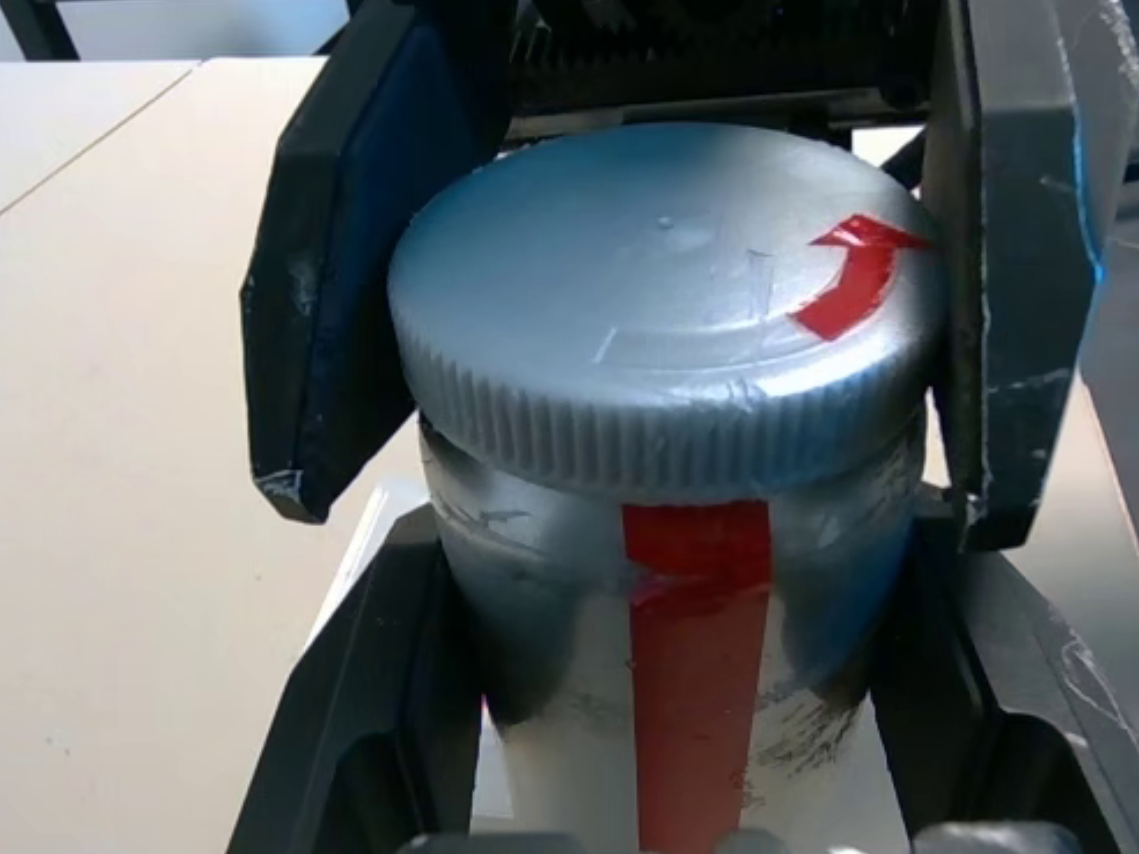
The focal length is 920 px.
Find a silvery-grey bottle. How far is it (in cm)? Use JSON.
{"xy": [670, 329], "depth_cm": 7.6}
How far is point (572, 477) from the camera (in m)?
0.075
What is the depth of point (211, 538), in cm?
33.6
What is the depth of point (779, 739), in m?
0.100
